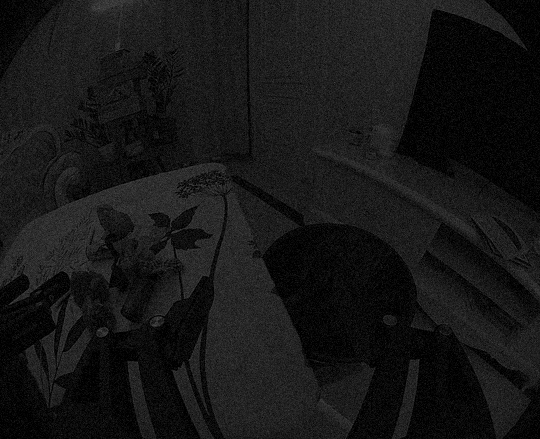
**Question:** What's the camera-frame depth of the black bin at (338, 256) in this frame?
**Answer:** About 396 millimetres.

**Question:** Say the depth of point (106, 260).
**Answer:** About 229 millimetres.

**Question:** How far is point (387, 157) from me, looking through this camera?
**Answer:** About 861 millimetres.

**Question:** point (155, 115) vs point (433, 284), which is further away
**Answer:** Point (155, 115).

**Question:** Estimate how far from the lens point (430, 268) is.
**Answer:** About 752 millimetres.

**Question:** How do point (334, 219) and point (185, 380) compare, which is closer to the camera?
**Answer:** Point (185, 380).

